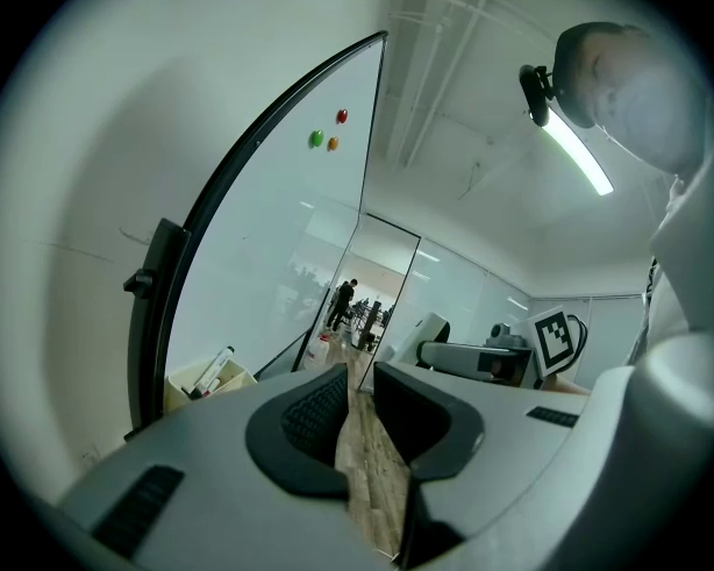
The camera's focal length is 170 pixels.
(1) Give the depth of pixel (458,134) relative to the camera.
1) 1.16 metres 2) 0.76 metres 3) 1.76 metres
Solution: 3
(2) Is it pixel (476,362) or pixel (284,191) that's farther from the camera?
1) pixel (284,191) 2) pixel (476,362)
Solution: 1
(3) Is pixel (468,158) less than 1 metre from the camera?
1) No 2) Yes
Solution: 1
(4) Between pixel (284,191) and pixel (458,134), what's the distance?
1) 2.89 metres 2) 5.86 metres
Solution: 1
